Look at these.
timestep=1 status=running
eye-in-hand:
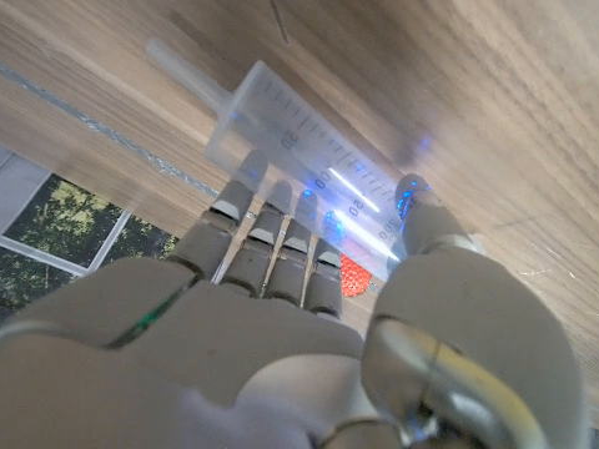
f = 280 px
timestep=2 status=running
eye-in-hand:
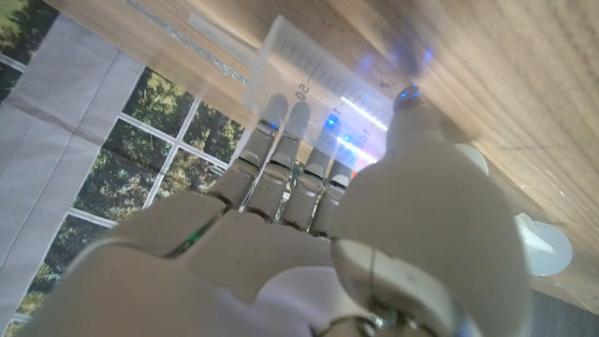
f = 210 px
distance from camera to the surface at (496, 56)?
roughly 105 mm

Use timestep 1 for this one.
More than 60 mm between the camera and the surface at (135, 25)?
yes

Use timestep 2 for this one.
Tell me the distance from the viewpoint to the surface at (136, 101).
roughly 443 mm

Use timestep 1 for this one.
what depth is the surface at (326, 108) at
roughly 143 mm

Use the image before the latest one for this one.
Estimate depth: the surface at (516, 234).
roughly 161 mm

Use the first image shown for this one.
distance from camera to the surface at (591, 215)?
roughly 128 mm

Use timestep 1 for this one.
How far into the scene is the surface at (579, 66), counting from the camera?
roughly 85 mm

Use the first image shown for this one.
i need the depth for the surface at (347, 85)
roughly 126 mm

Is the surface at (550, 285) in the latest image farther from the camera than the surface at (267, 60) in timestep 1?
yes

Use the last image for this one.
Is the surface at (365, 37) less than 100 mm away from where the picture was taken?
no

